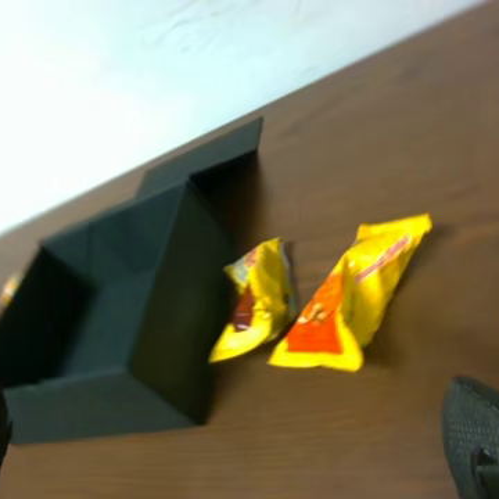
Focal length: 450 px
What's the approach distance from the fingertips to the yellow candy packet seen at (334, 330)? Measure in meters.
About 0.137 m along the axis.
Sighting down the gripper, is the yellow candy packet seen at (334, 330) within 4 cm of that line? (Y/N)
N.
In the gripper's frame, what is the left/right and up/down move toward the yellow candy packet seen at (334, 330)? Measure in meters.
Move the gripper 0.064 m to the right and 0.075 m down.
